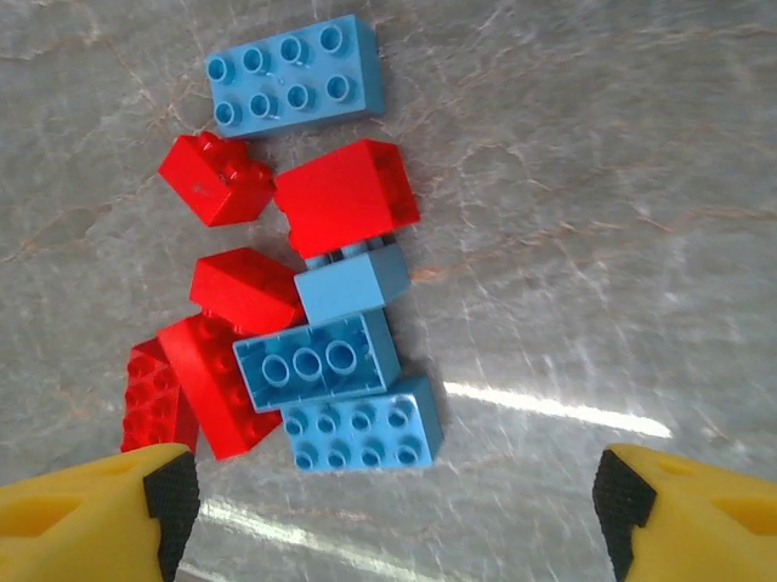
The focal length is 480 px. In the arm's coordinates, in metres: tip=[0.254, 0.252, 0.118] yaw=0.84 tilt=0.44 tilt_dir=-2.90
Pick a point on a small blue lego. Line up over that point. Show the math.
Small blue lego: at (344, 358)
Spot straight below the gripper: (489, 325)
Gap right in the picture ≈ -0.055 m
Gap up in the picture ≈ -0.014 m
Picture right, in the arm's axes = (cos(yaw), sin(yaw)) = (cos(0.84), sin(0.84)) = (0.667, 0.745)
Picture up, in the arm's axes = (-sin(yaw), cos(yaw)) = (-0.745, 0.667)
Move = gap right × picture right + gap up × picture up = -0.055 × (0.667, 0.745) + (-0.014) × (-0.745, 0.667) = (-0.026, -0.050) m
New position = tip + move = (0.254, 0.252) + (-0.026, -0.050) = (0.228, 0.202) m
Length of the move = √((-0.026)² + (-0.050)²) = 0.056 m
Already lined up (within 0.02 m)? 0.056 ≥ 0.02, so no
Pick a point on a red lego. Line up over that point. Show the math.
Red lego: at (225, 187)
Spot straight below the gripper: (489, 325)
Gap right in the picture ≈ -0.095 m
Gap up in the picture ≈ 0.053 m
Picture right, in the arm's axes = (cos(yaw), sin(yaw)) = (cos(0.84), sin(0.84)) = (0.667, 0.745)
Picture up, in the arm's axes = (-sin(yaw), cos(yaw)) = (-0.745, 0.667)
Move = gap right × picture right + gap up × picture up = -0.095 × (0.667, 0.745) + 0.053 × (-0.745, 0.667) = (-0.103, -0.035) m
New position = tip + move = (0.254, 0.252) + (-0.103, -0.035) = (0.151, 0.217) m
Length of the move = √((-0.103)² + (-0.035)²) = 0.109 m
Already lined up (within 0.02 m)? 0.109 ≥ 0.02, so no
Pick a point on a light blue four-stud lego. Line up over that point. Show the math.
Light blue four-stud lego: at (311, 75)
Spot straight below the gripper: (489, 325)
Gap right in the picture ≈ -0.064 m
Gap up in the picture ≈ 0.093 m
Picture right, in the arm's axes = (cos(yaw), sin(yaw)) = (cos(0.84), sin(0.84)) = (0.667, 0.745)
Picture up, in the arm's axes = (-sin(yaw), cos(yaw)) = (-0.745, 0.667)
Move = gap right × picture right + gap up × picture up = -0.064 × (0.667, 0.745) + 0.093 × (-0.745, 0.667) = (-0.112, 0.014) m
New position = tip + move = (0.254, 0.252) + (-0.112, 0.014) = (0.142, 0.266) m
Length of the move = √((-0.112)² + 0.014²) = 0.113 m
Already lined up (within 0.02 m)? 0.113 ≥ 0.02, so no
